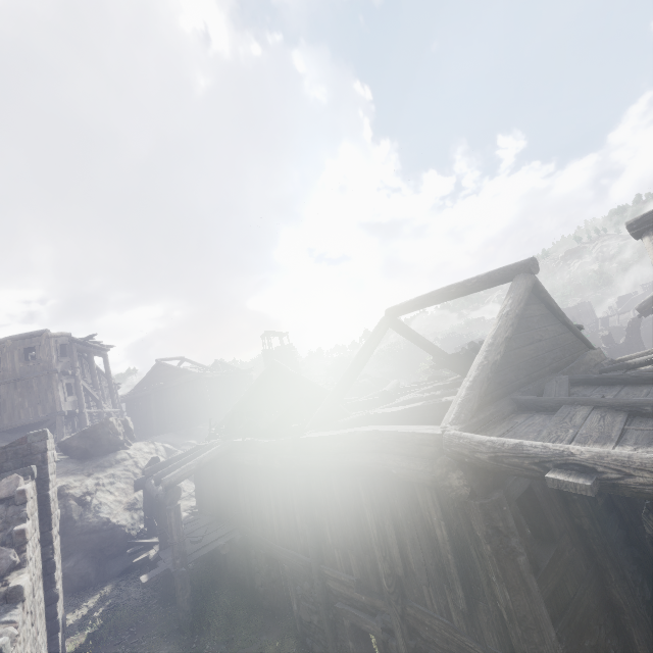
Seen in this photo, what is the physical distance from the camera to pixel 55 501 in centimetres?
1000

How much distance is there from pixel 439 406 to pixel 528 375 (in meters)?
1.98

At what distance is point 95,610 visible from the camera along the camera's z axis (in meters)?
11.8

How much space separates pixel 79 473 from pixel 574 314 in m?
64.3

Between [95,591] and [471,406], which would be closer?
[471,406]

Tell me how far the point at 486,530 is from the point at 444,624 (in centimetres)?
206

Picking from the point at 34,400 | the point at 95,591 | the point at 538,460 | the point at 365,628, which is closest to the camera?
the point at 538,460

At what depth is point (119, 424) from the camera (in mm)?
19297

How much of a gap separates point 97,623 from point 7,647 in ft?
25.7

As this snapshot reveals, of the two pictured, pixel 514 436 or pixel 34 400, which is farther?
pixel 34 400

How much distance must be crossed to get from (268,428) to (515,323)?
7.90 m

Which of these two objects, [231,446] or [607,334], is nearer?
[231,446]

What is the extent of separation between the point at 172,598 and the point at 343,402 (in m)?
9.33

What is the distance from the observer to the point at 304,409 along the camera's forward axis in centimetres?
985

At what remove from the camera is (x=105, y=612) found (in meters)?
11.6

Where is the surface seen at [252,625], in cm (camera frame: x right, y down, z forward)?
(-209, 847, 923)

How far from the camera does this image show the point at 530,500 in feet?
17.8

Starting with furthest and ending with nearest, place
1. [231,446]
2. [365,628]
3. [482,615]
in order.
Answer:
[231,446] → [365,628] → [482,615]

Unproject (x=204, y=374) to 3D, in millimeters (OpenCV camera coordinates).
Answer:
(-14237, 5659, 38125)

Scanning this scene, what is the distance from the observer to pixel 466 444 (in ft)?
15.0

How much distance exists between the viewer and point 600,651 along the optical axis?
16.0 feet

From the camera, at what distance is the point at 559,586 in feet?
16.1

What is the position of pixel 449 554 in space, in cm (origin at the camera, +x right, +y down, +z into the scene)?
(184, 341, 488)
